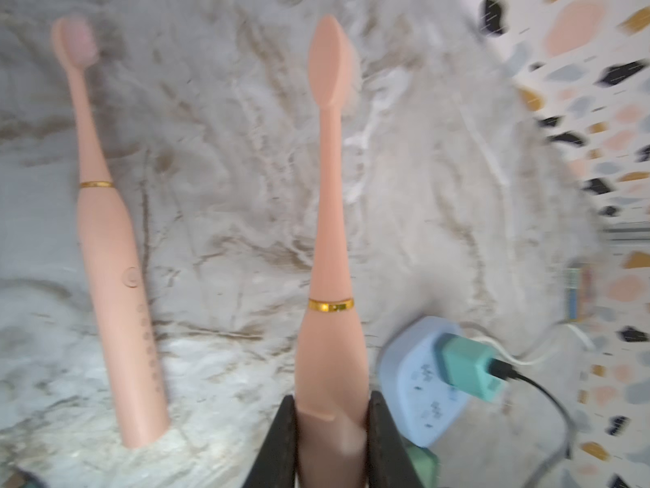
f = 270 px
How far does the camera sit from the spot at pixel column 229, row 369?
approximately 19.2 centimetres
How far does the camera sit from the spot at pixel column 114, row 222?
approximately 14.4 centimetres
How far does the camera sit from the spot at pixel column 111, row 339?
approximately 14.3 centimetres
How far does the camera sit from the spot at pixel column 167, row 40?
approximately 17.1 centimetres
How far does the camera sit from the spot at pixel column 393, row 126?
approximately 26.5 centimetres
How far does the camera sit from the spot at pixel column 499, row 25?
approximately 35.0 centimetres
